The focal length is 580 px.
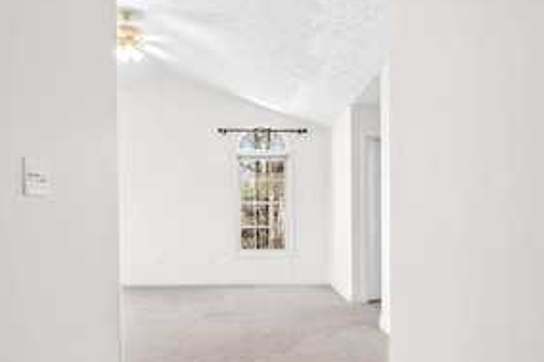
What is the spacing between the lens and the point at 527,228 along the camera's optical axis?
4.67 ft

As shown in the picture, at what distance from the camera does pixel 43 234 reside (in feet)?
5.93

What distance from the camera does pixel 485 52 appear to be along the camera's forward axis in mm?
1712

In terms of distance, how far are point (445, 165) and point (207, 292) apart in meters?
6.28

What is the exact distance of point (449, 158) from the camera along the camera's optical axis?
78.7 inches

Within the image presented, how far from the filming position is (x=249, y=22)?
16.4ft

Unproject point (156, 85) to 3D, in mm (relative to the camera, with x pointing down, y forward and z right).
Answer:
(-1434, 9079, -1779)

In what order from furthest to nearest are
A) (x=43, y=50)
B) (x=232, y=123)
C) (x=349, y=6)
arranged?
(x=232, y=123)
(x=349, y=6)
(x=43, y=50)

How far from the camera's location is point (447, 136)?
202 centimetres

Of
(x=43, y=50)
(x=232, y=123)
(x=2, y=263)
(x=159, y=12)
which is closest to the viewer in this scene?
(x=2, y=263)

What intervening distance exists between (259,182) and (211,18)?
4044 mm

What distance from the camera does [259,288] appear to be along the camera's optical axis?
834 cm

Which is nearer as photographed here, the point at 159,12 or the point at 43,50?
the point at 43,50

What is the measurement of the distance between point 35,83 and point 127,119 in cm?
738

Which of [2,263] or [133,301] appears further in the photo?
[133,301]

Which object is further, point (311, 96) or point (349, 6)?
point (311, 96)

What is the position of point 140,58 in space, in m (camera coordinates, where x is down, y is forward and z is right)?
(-1.55, 7.69, -1.70)

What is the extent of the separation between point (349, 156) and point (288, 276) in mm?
2508

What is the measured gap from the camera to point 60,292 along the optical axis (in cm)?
194

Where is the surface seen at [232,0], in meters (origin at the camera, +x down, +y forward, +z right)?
(-1.37, 4.65, -0.30)

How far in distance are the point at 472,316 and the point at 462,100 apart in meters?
0.69

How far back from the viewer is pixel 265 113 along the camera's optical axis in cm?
895

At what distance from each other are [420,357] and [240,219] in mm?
6747
